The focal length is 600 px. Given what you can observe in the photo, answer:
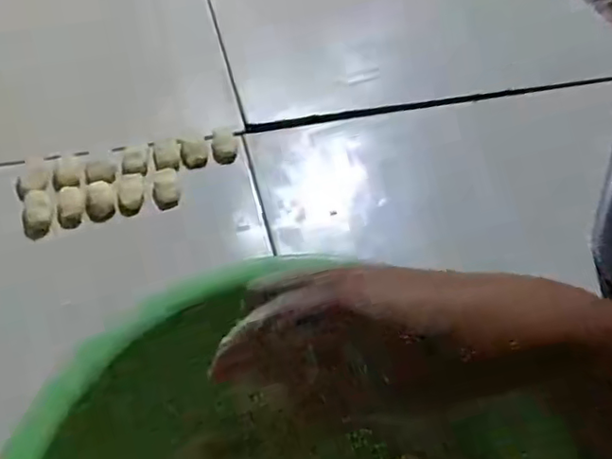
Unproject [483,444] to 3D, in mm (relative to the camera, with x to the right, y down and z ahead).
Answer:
(107, 128, 368)

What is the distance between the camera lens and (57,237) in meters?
0.506

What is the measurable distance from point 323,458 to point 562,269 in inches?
18.50

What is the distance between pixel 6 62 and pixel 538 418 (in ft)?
2.901

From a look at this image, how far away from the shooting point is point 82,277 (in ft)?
1.663

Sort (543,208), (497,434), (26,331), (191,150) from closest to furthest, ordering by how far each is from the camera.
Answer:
(497,434) < (26,331) < (191,150) < (543,208)

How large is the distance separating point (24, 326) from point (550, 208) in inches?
22.63

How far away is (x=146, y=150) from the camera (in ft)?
1.837

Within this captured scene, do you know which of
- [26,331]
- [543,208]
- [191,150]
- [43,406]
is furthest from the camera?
[543,208]

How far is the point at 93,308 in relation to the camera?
0.506 metres

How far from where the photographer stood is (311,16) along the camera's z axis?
88.2cm

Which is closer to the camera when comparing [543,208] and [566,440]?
[566,440]

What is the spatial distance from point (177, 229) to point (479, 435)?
0.299m

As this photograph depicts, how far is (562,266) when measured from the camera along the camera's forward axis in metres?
0.731

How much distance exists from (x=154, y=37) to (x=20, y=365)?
0.623 meters

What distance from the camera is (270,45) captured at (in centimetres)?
92.6

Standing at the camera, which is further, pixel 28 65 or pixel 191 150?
pixel 28 65

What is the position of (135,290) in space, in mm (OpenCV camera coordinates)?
(-145, 51, 519)

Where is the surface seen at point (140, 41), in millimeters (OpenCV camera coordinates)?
(-262, -299, 943)

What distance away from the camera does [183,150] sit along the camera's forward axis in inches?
22.25

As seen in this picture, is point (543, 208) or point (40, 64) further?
point (40, 64)

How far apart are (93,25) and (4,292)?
609mm

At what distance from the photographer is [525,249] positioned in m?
0.759
